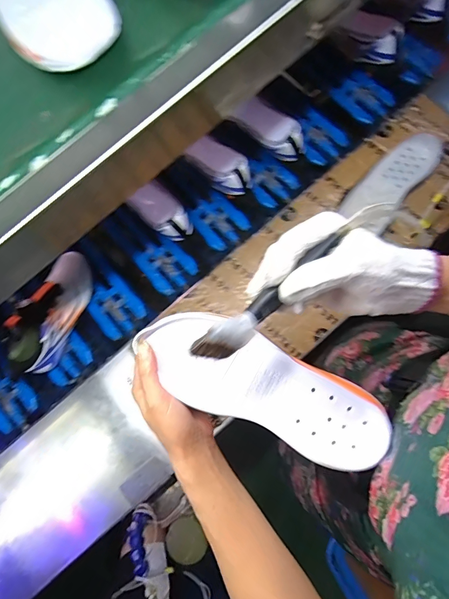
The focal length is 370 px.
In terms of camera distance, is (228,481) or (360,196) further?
(360,196)

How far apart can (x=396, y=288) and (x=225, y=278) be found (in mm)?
424

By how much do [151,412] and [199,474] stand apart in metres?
0.073

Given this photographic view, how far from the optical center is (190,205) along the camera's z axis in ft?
2.460

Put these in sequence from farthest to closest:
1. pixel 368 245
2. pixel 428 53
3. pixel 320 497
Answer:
pixel 428 53, pixel 320 497, pixel 368 245

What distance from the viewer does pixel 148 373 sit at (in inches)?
13.56

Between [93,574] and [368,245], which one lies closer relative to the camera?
[368,245]

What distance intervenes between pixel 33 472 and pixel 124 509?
0.184 meters

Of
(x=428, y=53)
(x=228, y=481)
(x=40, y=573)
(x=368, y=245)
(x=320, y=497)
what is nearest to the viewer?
(x=368, y=245)

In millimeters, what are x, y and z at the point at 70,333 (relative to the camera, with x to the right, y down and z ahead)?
(-305, 67, 727)

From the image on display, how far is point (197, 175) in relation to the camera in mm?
722

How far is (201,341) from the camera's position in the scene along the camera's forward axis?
27.0 centimetres

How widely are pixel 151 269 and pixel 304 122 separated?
0.441 m

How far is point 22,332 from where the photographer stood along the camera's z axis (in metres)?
0.645

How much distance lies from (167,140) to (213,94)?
0.130m

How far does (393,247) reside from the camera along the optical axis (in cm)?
31.1

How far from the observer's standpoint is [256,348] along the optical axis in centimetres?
36.8

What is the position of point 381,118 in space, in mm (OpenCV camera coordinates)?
(312, -358, 729)

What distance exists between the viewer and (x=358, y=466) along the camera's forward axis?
0.344 metres

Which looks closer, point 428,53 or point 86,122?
point 86,122

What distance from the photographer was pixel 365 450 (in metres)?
0.351

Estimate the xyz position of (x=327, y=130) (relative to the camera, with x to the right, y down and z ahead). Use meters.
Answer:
(0.214, -0.352, 0.764)

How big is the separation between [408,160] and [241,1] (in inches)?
17.69
